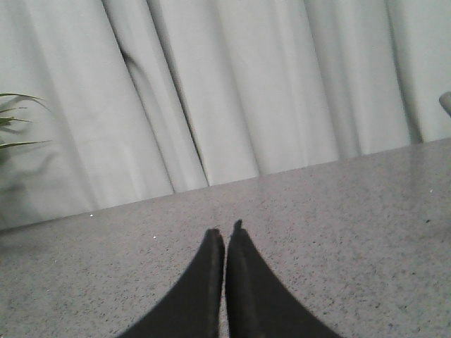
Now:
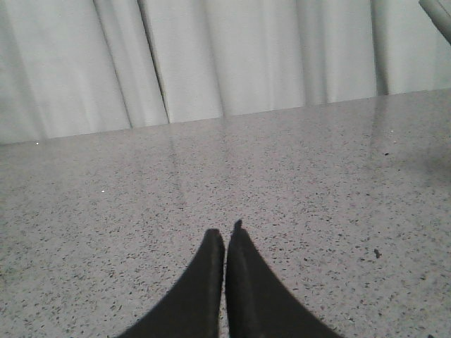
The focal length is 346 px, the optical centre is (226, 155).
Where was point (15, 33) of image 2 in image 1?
[67, 119]
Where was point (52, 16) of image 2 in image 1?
[99, 102]
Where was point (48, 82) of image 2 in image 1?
[98, 158]
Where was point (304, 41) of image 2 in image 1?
[331, 98]
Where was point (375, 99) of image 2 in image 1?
[410, 149]
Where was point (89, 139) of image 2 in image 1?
[137, 209]
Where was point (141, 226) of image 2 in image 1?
hidden
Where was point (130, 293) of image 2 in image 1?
out of view
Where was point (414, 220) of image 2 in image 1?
out of view
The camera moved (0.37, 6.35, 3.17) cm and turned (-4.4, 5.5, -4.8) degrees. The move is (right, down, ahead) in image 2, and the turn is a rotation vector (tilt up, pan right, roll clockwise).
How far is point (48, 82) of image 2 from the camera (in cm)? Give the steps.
In image 1: (98, 158)
Lens distortion: small
Without the rotation = (98, 158) rotated by (4.4, -5.5, 4.8) degrees = (60, 118)
Shift in y = 118 − 82 = 36 px
Pixels from centre = 118 − 155 = -37 px
Depth = (focal length × move down − pixels from centre × move ahead) / shift = (346 × 6.35 − (-37) × 3.17) / 36 = (2197.1 − (-117.29)) / 36 = 2314.39 / 36 = 64.3 cm
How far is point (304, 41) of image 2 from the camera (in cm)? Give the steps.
In image 1: (331, 98)
Lens distortion: small
Without the rotation = (331, 98) rotated by (4.4, -5.5, 4.8) degrees = (302, 80)
Shift in y = 80 − 41 = 39 px
Pixels from centre = 80 − 155 = -75 px
Depth = (focal length × move down − pixels from centre × move ahead) / shift = (346 × 6.35 − (-75) × 3.17) / 39 = (2197.1 − (-237.75)) / 39 = 2434.85 / 39 = 62.4 cm
